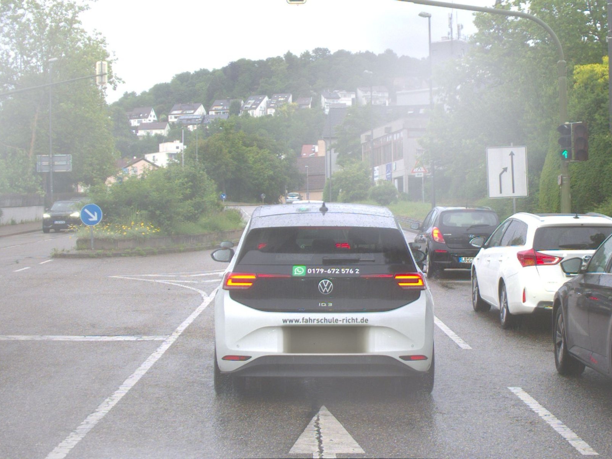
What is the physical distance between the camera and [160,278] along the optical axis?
85.8 ft

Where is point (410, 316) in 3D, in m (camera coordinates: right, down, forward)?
(0.77, 0.64, 9.73)

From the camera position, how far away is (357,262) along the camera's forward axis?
9852 mm

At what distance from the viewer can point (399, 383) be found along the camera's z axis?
9744mm

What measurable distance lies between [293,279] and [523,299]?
651 cm

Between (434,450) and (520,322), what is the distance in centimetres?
802

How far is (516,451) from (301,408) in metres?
2.11

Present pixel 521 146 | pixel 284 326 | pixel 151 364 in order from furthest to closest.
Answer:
pixel 521 146 > pixel 151 364 > pixel 284 326

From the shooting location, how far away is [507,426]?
9284 millimetres

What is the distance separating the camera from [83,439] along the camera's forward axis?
339 inches

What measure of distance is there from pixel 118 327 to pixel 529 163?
86.4 feet

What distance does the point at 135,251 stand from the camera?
116ft

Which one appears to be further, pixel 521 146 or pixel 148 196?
pixel 521 146

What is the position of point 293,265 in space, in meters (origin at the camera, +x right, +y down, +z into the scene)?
(-0.10, 0.27, 9.90)

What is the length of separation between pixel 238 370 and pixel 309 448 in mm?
783

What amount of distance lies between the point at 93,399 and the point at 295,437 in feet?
7.75

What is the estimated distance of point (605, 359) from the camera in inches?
399

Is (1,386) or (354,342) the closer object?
(354,342)

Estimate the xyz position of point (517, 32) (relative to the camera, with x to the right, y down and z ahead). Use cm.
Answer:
(935, -865, 5782)

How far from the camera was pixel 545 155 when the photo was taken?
42191 millimetres

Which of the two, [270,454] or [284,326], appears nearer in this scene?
[270,454]

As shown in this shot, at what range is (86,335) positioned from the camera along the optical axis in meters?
15.5

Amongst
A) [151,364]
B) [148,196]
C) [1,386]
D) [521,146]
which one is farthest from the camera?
[521,146]
